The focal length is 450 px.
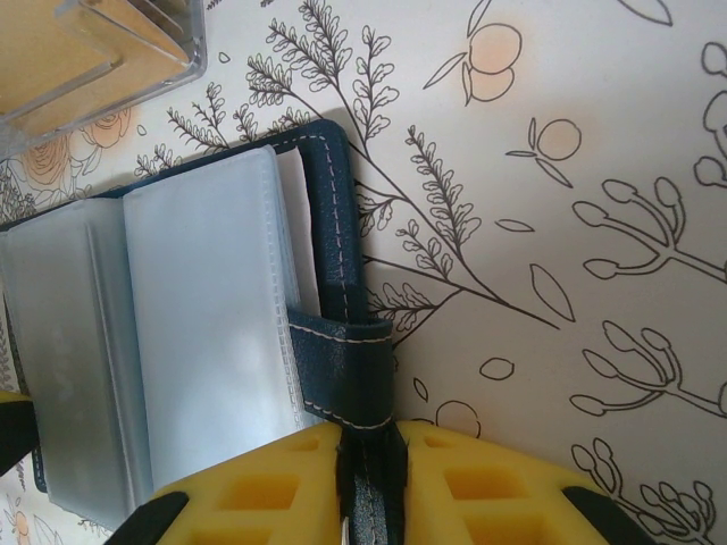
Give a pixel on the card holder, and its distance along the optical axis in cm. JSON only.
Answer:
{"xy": [336, 284], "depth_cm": 8.9}

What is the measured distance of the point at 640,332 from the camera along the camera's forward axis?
7.0 cm

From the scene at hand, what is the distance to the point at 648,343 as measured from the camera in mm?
69

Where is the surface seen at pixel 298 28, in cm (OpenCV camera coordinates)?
(-1.5, -5.5, 9.9)

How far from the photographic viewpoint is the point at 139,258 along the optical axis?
11.4 centimetres

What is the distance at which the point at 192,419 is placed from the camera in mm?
108

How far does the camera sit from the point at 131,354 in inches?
4.82

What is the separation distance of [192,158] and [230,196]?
0.112 ft

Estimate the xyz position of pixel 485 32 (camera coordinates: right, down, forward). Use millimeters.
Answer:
(21, -43, 79)

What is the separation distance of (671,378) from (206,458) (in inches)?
3.88

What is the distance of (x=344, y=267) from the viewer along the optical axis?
3.48 inches

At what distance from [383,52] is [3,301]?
19.1 cm

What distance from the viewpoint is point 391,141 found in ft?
0.293

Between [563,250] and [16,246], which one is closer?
[563,250]

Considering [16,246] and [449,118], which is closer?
[449,118]

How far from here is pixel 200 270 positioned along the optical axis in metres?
0.101

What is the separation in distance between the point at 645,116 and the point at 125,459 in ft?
0.478

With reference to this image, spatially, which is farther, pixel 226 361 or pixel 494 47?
pixel 226 361
